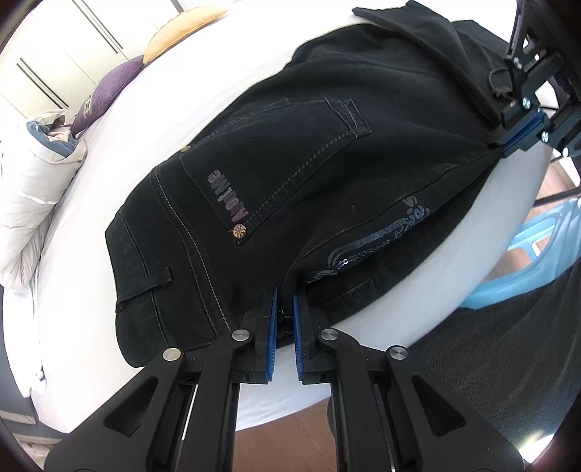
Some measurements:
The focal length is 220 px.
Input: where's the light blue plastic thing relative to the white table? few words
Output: next to the table, on the right
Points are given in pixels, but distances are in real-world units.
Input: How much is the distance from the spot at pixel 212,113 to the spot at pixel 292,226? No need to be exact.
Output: ~10 inches.
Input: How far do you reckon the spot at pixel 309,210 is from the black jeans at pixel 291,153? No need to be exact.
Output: ~2 inches.
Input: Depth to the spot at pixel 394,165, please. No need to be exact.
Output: ~6 inches.
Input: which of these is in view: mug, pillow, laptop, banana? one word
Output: pillow
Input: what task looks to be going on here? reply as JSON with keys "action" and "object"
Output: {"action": "folding", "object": "black jeans"}
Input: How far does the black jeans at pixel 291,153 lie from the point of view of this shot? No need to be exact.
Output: ~6 inches.
